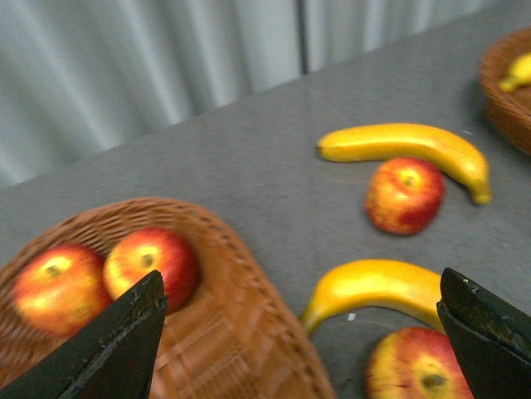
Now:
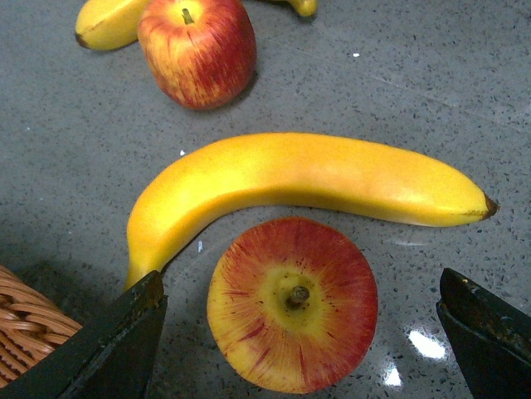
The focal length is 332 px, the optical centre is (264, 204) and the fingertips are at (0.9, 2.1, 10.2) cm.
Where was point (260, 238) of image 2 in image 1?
[422, 336]
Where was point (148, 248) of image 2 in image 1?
[326, 302]
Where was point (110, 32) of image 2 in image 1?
[339, 153]
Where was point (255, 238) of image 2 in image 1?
[419, 334]
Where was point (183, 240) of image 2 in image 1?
[346, 308]
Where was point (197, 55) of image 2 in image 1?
[407, 206]
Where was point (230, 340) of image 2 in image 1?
[388, 382]
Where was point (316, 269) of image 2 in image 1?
[452, 371]
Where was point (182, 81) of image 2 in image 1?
[389, 214]
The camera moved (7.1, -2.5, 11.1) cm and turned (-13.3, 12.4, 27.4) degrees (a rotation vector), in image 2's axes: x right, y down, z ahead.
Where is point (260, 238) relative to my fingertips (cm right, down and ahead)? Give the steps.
In image 1: (422, 336)
Lens distortion: small
With the camera's turn undone = (422, 336) rotated by (13.3, -12.4, -27.4) degrees = (359, 188)
Shift in x = 359 - 260 = 99 px
Pixels from centre = 359 - 264 = 95 px
Depth = (focal length * move right - pixels from centre * move ahead) / shift = (332 * 7.1 - 95 * 11.1) / 99 = (2357.2 - 1054.5) / 99 = 1302.7 / 99 = 13.2 cm
Right of the camera = (x - centre x) * depth / focal length = (260 - 264) * 13.2 / 332 = -0.2 cm
Down from the camera = (y - centre y) * depth / focal length = (238 - 204) * 13.2 / 332 = 1.4 cm
Offset = (right, down, depth) - fingertips = (-0.2, 1.4, 13.2) - (0.9, 2.1, 10.2) = (-1.1, -0.7, 3.0) cm
Between the fingers? no
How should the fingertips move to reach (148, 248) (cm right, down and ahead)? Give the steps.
In image 1: (326, 302)
Lens distortion: small
With the camera's turn undone = (326, 302) rotated by (13.3, -12.4, -27.4) degrees = (273, 203)
Shift in x = 273 - 148 = 125 px
Pixels from centre = 273 - 264 = 9 px
Depth = (focal length * move right - pixels from centre * move ahead) / shift = (332 * 7.1 - 9 * 11.1) / 125 = (2357.2 - 99.9) / 125 = 2257.3 / 125 = 18.1 cm
Right of the camera = (x - centre x) * depth / focal length = (148 - 264) * 18.1 / 332 = -6.3 cm
Down from the camera = (y - centre y) * depth / focal length = (248 - 204) * 18.1 / 332 = 2.4 cm
Offset = (right, down, depth) - fingertips = (-6.3, 2.4, 18.1) - (0.9, 2.1, 10.2) = (-7.2, 0.3, 7.9) cm
Between the fingers? no
